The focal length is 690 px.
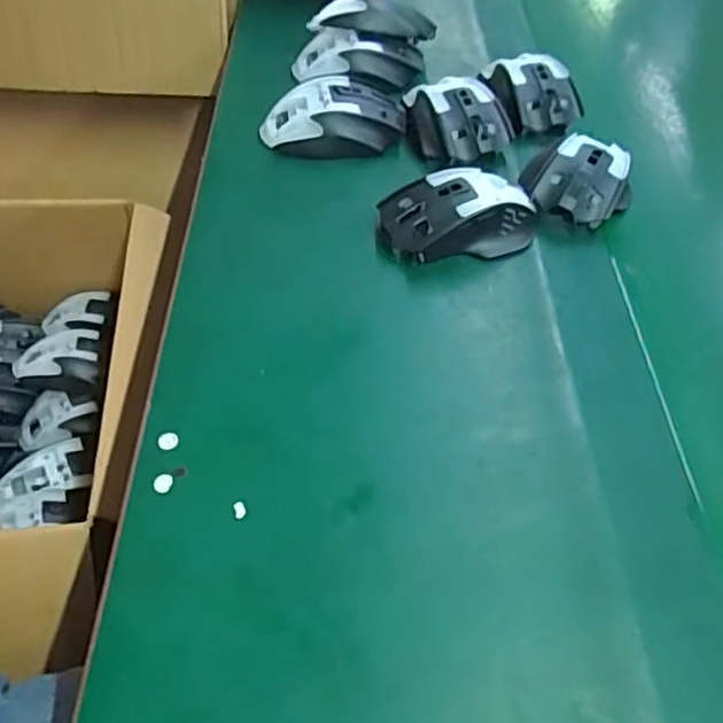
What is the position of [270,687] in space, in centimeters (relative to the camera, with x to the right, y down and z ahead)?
(-4.0, 14.3, 30.0)

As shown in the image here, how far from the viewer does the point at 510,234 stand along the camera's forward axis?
474 millimetres

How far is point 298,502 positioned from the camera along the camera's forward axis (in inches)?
13.97

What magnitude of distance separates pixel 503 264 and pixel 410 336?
93mm

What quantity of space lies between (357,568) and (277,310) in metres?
0.18

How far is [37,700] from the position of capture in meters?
0.38

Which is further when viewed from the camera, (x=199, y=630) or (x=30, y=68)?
(x=30, y=68)

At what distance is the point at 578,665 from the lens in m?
0.31

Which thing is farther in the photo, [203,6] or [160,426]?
[203,6]

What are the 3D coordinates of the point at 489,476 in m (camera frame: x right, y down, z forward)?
(0.069, 0.062, 0.368)

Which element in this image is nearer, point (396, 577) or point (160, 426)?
point (396, 577)

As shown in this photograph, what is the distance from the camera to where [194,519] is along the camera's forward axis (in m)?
0.35

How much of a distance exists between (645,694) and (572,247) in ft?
0.96

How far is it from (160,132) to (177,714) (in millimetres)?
686

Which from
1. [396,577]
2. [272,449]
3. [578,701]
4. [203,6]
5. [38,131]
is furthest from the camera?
[38,131]

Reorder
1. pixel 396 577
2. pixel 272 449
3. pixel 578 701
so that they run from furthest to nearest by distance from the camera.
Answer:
pixel 272 449 > pixel 396 577 > pixel 578 701

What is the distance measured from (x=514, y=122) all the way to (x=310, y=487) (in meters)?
0.36

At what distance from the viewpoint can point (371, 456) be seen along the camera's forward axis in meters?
0.37

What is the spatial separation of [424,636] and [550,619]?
0.06m

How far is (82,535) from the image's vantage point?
0.48 meters

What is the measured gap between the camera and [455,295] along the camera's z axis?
1.499 ft

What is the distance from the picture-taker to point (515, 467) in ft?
1.22

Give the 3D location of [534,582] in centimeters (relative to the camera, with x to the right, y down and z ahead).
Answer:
(8.3, 10.6, 33.0)
